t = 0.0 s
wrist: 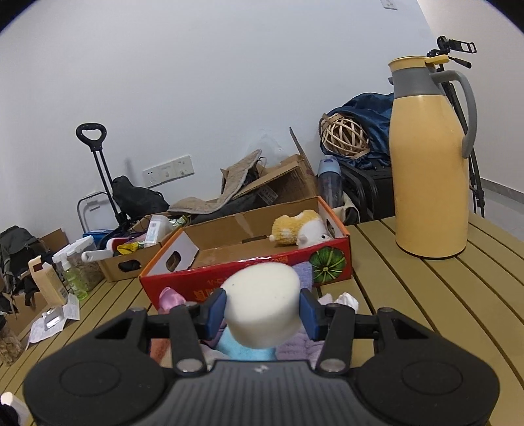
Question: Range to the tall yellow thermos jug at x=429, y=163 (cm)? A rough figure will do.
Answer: 27 cm

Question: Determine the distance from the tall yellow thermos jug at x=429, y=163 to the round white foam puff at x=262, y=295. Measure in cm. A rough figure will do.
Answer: 30 cm

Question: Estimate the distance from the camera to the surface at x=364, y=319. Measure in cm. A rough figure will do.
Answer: 9 cm

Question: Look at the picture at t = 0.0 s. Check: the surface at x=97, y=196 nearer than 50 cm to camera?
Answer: no

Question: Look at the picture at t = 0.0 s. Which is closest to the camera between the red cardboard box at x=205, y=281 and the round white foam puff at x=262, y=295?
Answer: the round white foam puff

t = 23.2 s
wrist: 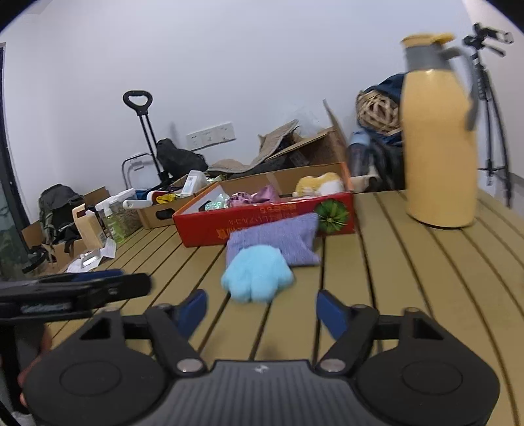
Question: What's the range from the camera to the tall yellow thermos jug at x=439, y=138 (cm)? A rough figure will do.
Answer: 26 cm

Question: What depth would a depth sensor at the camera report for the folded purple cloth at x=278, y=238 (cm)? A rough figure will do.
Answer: 34 cm

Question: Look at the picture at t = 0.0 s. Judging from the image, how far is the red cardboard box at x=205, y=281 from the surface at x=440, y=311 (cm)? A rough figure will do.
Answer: 32 cm

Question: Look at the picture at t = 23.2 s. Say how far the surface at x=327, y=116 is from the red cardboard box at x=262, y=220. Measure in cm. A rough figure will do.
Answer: 78 cm

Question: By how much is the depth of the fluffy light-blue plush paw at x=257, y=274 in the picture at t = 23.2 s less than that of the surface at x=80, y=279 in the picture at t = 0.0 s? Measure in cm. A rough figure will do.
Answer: 20 cm

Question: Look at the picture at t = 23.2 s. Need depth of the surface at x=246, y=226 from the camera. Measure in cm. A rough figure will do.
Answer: 41 cm

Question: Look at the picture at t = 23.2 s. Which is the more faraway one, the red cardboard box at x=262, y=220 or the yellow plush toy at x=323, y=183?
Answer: the yellow plush toy

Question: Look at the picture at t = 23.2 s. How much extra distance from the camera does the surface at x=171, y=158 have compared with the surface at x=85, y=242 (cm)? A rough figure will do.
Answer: 34 cm

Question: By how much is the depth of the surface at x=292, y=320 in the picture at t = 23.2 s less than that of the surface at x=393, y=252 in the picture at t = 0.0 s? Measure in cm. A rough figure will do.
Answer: 13 cm

